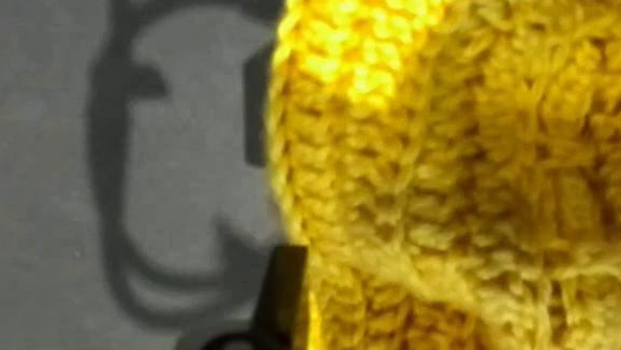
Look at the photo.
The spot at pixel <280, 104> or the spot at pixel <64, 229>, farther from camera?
The spot at pixel <64, 229>.
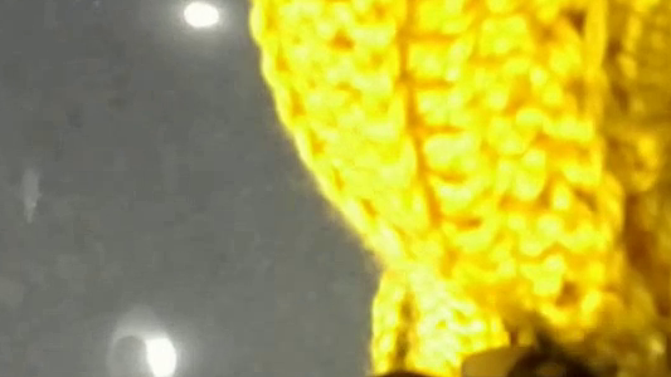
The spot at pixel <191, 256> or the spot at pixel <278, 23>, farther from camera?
The spot at pixel <191, 256>.
